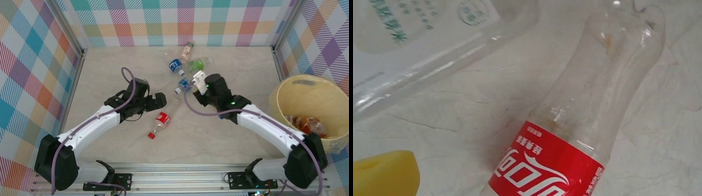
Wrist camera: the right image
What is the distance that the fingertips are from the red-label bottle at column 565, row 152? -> 3.4 in
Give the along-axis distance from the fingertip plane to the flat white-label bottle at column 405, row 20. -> 3.0 in
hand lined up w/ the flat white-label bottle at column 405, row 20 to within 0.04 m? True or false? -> false
